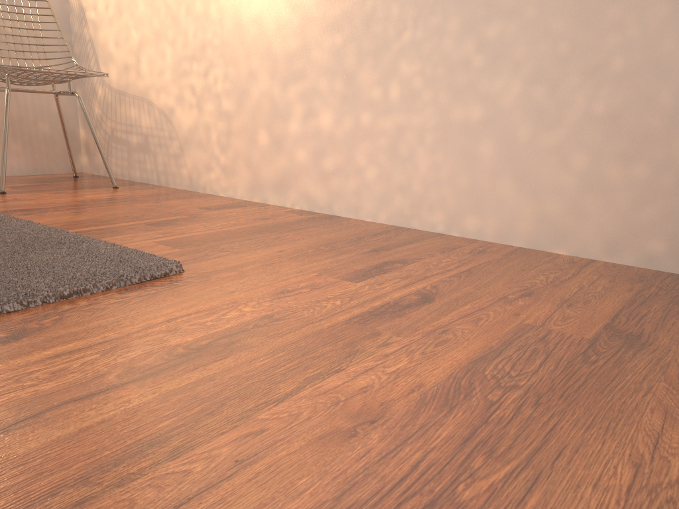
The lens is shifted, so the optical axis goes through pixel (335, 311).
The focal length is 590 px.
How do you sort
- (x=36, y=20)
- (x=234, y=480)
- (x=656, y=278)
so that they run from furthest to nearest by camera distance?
(x=36, y=20)
(x=656, y=278)
(x=234, y=480)

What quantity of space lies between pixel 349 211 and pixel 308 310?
42.6 inches

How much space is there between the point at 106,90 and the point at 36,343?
2.28 metres

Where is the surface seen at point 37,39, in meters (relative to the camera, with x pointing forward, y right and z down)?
(2.72, -1.39, -1.27)

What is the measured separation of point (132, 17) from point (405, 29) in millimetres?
1385

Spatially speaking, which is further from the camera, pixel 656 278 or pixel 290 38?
pixel 290 38

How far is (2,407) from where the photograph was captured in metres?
0.70

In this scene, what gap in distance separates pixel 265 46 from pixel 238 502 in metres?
2.00

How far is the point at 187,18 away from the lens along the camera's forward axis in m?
2.37

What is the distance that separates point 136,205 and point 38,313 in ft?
4.01

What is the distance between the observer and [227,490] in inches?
22.5

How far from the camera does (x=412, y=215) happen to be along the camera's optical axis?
1.97 metres

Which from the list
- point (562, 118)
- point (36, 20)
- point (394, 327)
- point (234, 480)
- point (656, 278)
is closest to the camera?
point (234, 480)

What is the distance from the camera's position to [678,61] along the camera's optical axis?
1.44 m

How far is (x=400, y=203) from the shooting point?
6.52 feet

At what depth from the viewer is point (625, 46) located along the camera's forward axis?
1.50 m

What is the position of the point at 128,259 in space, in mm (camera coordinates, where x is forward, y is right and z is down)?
(1313, -464, -116)

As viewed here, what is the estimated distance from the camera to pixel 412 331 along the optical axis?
1029 millimetres

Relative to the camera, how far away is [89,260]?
50.7 inches

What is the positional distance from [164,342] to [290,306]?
280mm

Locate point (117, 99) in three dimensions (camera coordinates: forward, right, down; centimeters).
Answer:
(275, -103, -100)

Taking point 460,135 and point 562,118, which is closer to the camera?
point 562,118

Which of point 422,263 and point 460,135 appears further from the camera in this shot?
point 460,135
